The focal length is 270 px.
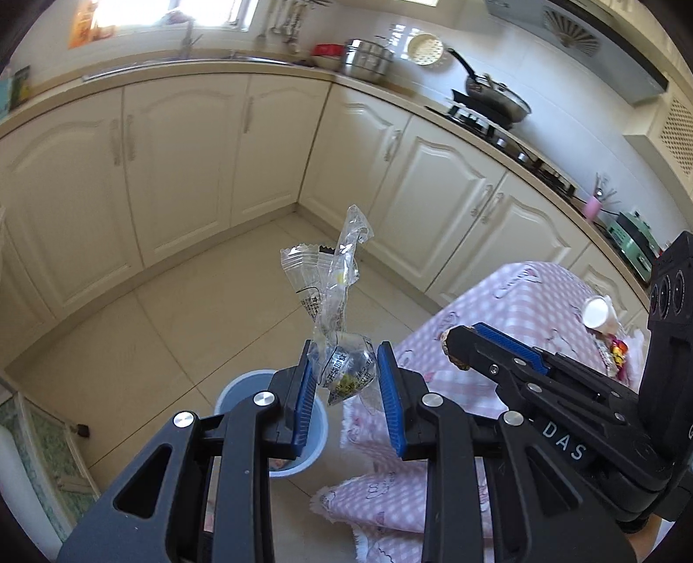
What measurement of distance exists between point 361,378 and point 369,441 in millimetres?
347

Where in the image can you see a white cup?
[599, 310]

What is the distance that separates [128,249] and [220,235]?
1.452 ft

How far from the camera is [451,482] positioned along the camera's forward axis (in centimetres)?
4.6

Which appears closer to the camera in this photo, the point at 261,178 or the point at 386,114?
the point at 386,114

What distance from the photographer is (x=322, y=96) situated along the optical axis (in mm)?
975

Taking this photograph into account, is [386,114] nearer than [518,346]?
No

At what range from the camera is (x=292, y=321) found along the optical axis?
99.4 centimetres

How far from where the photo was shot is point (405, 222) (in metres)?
1.10

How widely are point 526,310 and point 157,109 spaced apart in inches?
35.84

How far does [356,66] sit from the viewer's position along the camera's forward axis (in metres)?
1.10

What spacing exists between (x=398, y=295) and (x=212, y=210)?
2.961ft

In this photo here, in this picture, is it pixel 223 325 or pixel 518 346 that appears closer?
pixel 518 346

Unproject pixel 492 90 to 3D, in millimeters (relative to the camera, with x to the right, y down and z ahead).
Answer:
(588, -767, 766)

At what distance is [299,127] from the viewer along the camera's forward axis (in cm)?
101.4

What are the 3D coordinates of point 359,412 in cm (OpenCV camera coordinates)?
(2.3, 23.1, 43.9)

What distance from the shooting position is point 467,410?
0.24 metres

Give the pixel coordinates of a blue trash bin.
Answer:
(242, 391)

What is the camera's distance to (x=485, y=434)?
0.214 feet
